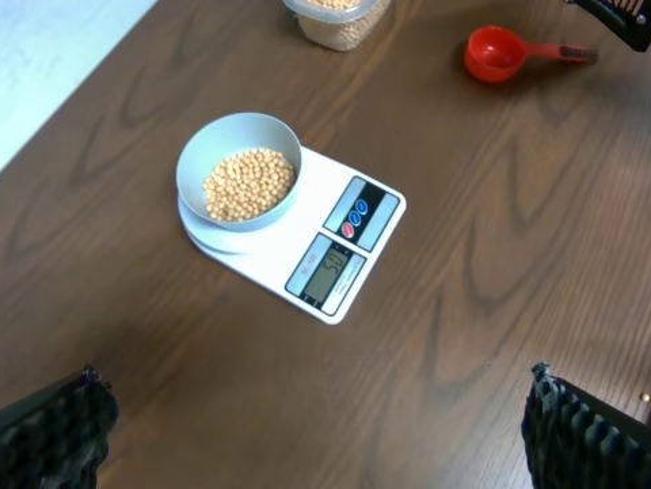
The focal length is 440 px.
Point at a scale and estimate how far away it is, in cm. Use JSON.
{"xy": [308, 257], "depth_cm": 43.1}
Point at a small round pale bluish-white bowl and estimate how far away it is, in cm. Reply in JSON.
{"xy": [235, 133], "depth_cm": 44.3}
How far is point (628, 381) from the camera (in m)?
0.38
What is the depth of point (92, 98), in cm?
57.2
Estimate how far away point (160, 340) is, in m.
0.43
